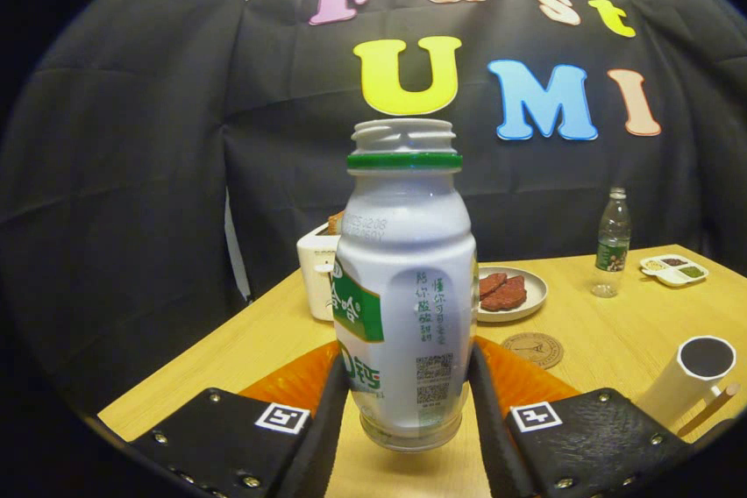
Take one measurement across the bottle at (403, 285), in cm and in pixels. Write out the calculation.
Actual span ≈ 5.0 cm
Endpoints: (331, 285), (476, 285)
Apparent span = 476 - 331 = 145 px
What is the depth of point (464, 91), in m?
0.695
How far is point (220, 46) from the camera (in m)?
0.582
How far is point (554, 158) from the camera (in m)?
0.727
